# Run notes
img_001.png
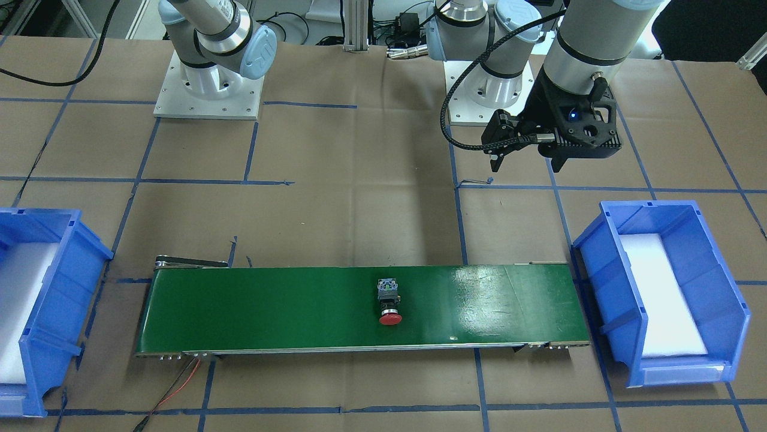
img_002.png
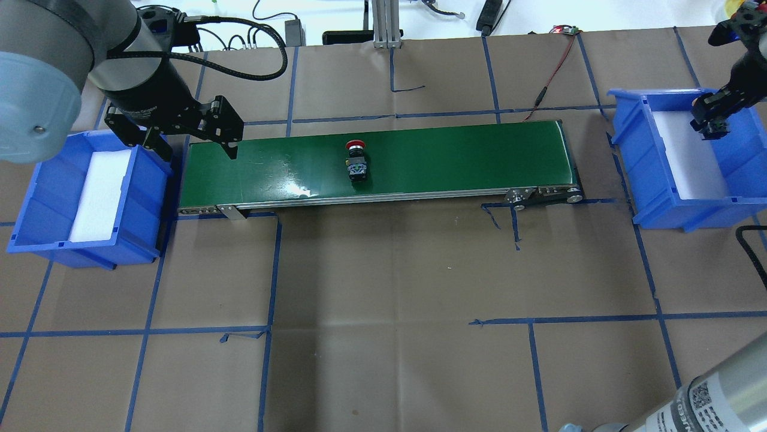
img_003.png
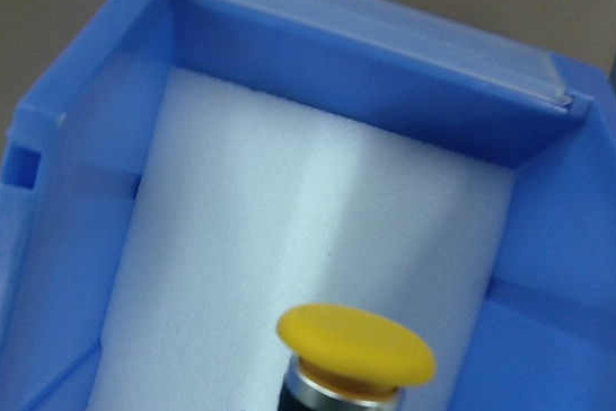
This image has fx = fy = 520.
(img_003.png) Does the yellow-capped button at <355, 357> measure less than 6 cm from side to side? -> Yep.
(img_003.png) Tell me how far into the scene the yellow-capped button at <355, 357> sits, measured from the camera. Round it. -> 13 cm.
